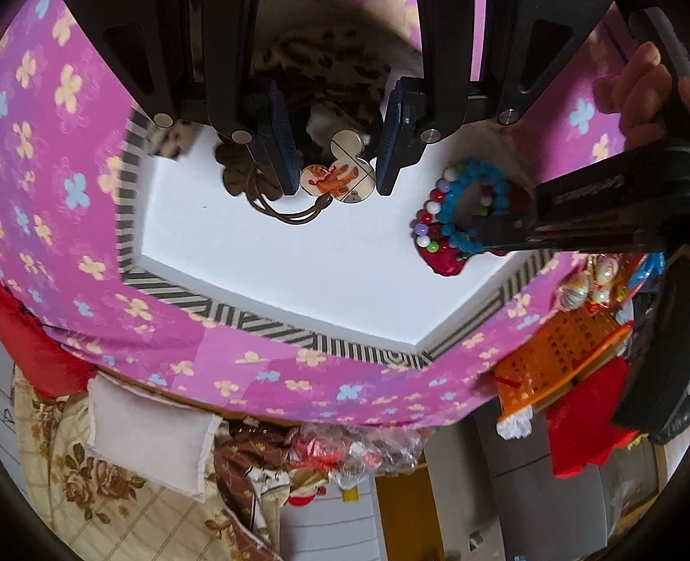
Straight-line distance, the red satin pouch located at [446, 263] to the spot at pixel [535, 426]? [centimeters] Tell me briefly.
I get 118cm.

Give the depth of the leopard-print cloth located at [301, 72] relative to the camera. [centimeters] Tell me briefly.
Its depth is about 10cm.

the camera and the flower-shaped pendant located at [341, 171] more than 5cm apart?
Yep.

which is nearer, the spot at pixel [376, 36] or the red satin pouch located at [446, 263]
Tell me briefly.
The spot at pixel [376, 36].

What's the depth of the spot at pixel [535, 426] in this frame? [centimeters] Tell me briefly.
74cm or so.

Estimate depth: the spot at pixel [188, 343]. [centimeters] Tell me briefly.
27cm.

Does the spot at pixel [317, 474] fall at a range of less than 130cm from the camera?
Yep.

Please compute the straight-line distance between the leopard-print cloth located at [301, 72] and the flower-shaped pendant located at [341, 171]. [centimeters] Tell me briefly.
Around 5cm.

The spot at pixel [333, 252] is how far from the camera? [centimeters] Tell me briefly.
21cm.

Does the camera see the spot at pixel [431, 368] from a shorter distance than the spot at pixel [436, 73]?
Nope.

